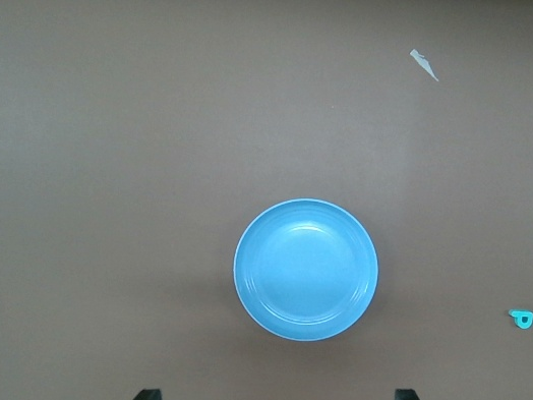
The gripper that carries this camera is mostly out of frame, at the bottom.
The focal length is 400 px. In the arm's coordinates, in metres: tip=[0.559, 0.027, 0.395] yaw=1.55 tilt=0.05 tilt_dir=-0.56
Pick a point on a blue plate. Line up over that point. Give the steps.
Blue plate: pixel (306, 269)
Where the gripper would land: (304, 256)
Error right in the image ≈ 0.003 m
Error up in the image ≈ -0.018 m
Image right, in the arm's axes = (cos(yaw), sin(yaw)) = (cos(1.55), sin(1.55)) = (0.021, 1.000)
Image up, in the arm's axes = (-sin(yaw), cos(yaw)) = (-1.000, 0.021)
Move = error right * image right + error up * image up = 0.003 * (0.021, 1.000) + (-0.018) * (-1.000, 0.021) = (0.018, 0.003) m
Target = tip + move = (0.559, 0.027) + (0.018, 0.003) = (0.577, 0.030) m
Length of the move = sqrt(0.018^2 + 0.003^2) = 0.018 m
Lined up before the move (within 0.02 m)? 0.018 < 0.02, so yes
